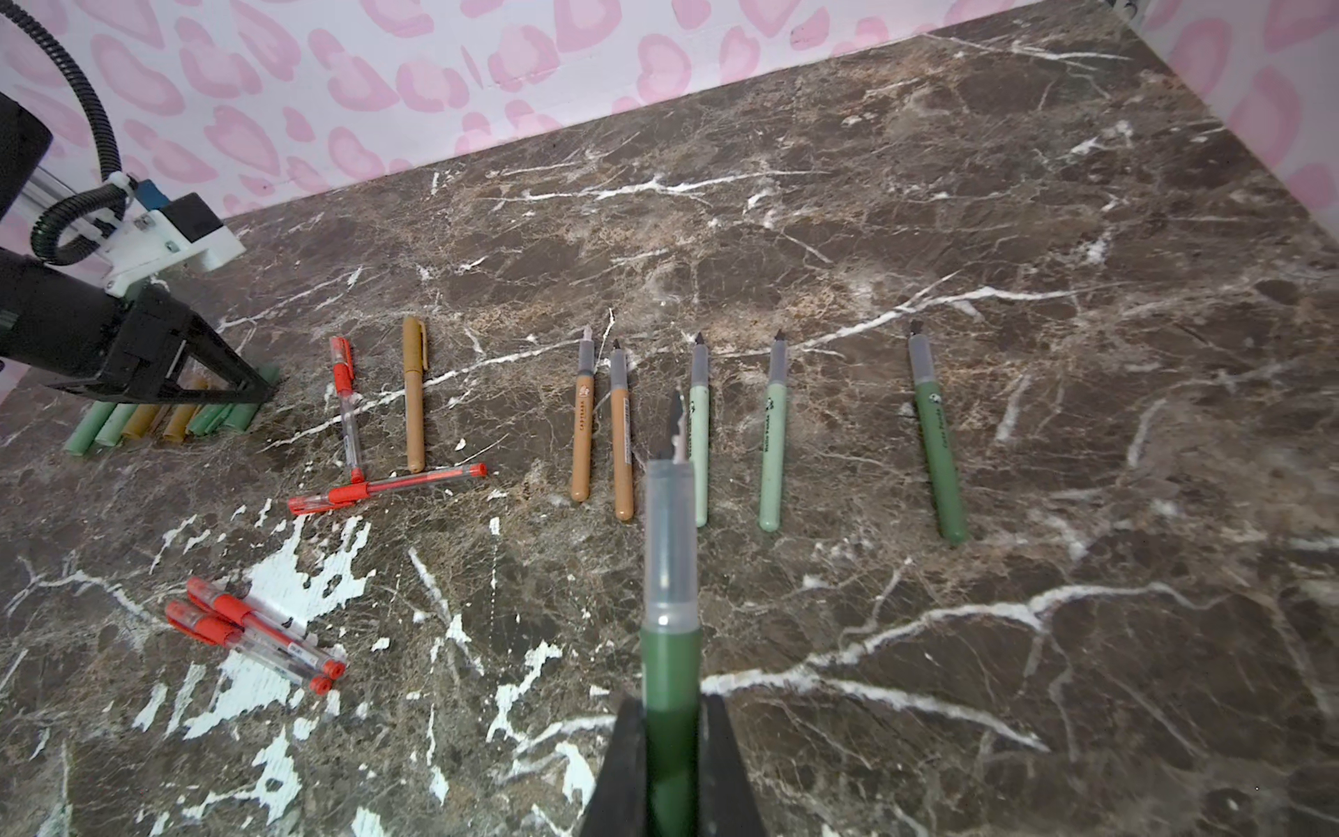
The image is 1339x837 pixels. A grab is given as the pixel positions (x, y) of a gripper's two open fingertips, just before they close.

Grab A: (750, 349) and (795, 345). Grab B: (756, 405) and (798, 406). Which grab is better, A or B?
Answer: B

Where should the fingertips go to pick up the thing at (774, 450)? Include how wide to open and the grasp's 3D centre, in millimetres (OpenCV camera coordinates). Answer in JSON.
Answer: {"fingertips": [[747, 423], [805, 425]], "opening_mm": 33, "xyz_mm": [66, 2, 274]}

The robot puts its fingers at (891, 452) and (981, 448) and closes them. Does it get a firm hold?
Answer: Yes

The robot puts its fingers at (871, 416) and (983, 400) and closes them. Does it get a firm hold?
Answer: Yes

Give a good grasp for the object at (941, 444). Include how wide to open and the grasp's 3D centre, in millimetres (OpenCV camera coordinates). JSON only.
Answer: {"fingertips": [[897, 434], [967, 430]], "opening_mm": 34, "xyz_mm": [143, 7, 251]}

